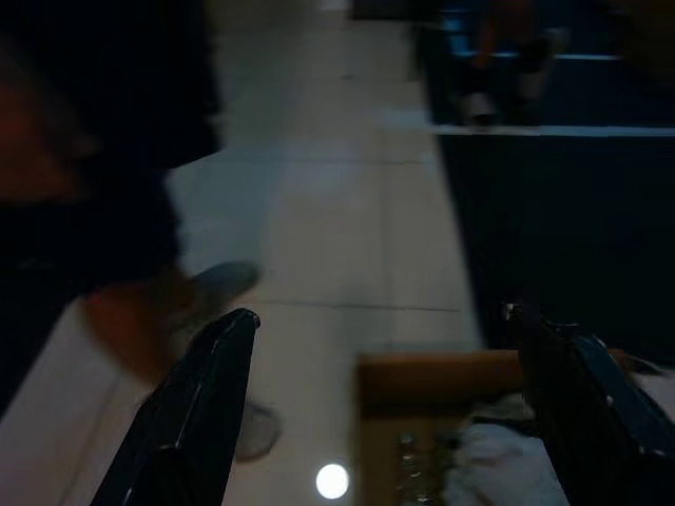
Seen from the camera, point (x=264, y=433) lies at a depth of 791 mm.
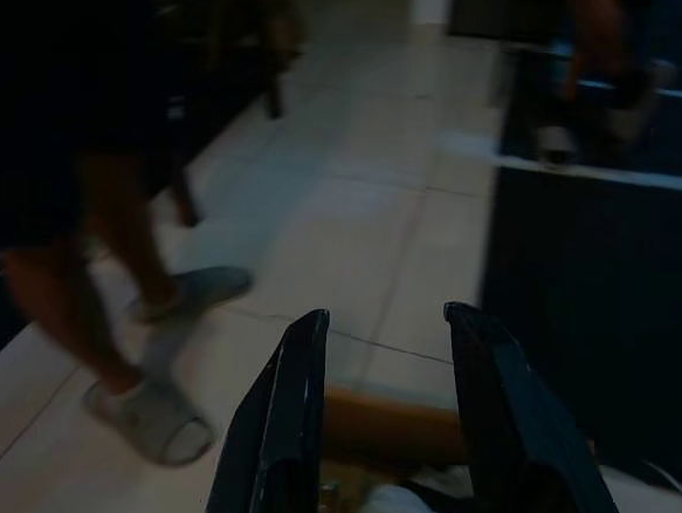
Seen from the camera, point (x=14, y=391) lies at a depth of 942 mm.
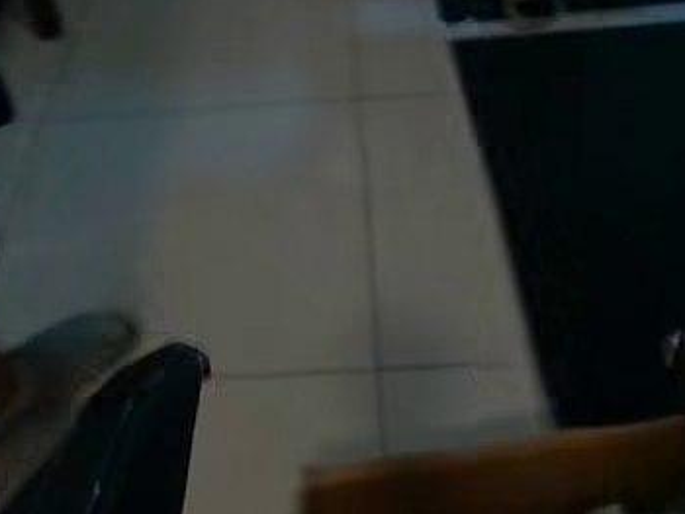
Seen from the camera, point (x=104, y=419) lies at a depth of 86 mm.
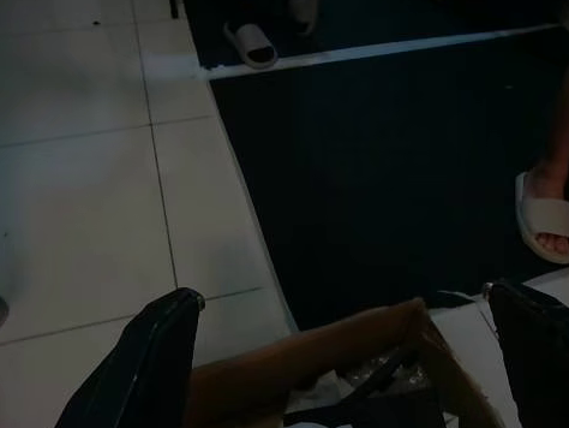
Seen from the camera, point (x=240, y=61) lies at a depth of 1444 mm.
